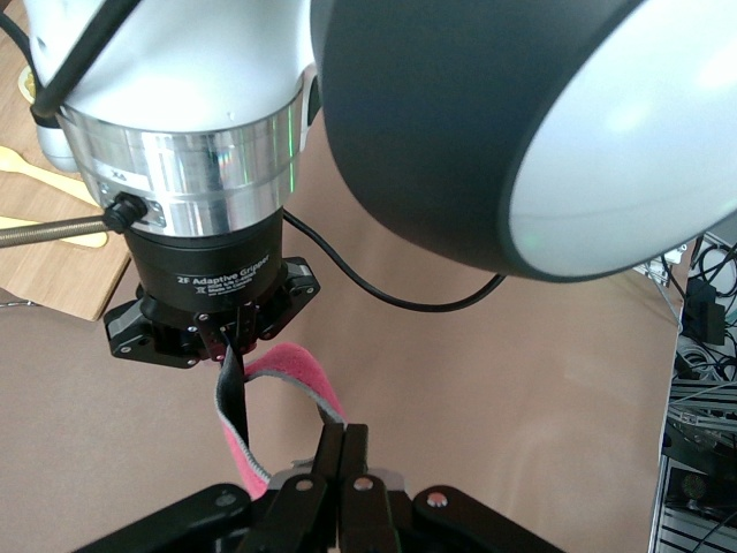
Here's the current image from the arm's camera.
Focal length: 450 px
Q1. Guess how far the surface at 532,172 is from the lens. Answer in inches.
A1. around 3.6 inches

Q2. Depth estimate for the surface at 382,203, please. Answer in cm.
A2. around 12.0 centimeters

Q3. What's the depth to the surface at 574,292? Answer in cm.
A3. around 76.3 centimeters

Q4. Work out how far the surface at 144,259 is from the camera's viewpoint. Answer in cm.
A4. around 21.3 centimeters

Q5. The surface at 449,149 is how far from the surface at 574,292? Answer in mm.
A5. around 747 millimeters

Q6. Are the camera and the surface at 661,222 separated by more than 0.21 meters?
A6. no

